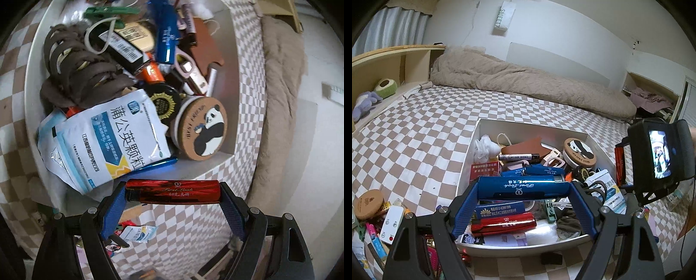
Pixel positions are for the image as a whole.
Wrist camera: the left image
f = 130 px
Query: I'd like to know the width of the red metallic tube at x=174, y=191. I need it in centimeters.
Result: Close to 2.1 cm.
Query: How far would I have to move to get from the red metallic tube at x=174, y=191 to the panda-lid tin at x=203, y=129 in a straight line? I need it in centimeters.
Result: I'd say 10.9 cm.
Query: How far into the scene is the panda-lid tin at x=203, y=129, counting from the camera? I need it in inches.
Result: Looks like 7.1 in.
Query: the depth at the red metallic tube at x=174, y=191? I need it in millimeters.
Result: Its depth is about 102 mm.
